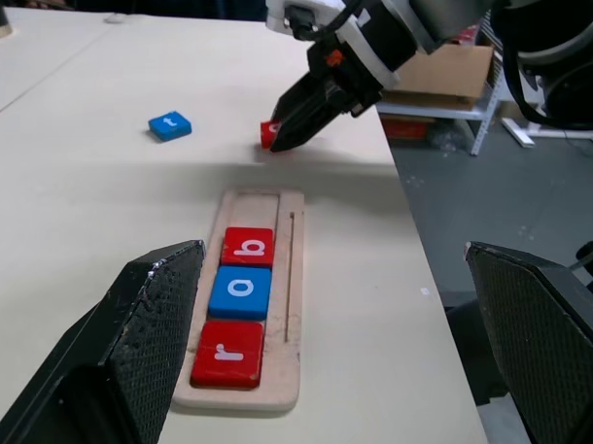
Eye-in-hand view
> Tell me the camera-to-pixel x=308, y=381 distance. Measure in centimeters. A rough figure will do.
19
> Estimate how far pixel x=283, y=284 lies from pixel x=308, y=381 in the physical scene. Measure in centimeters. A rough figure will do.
6
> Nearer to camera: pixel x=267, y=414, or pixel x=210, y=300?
pixel x=267, y=414
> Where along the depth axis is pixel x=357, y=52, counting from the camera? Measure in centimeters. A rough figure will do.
28
